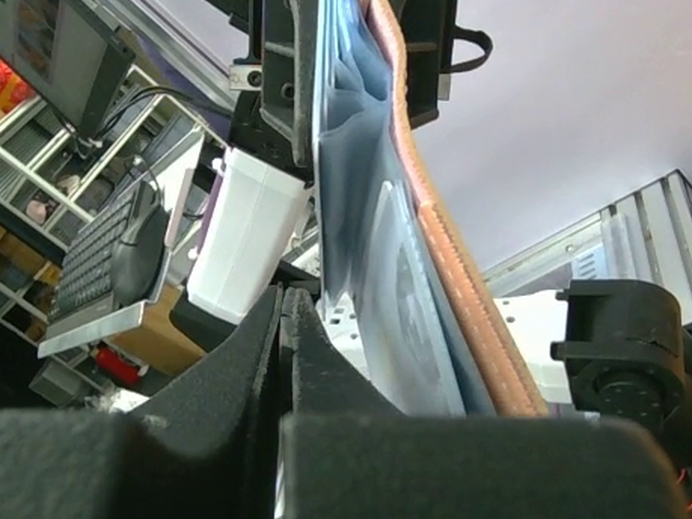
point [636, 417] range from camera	41.5 cm
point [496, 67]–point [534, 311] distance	30.6 cm
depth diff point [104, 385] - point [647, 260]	391.2 cm
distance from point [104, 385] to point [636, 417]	461.6 cm
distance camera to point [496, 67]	65.1 cm
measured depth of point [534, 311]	44.9 cm
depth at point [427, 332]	10.4 cm
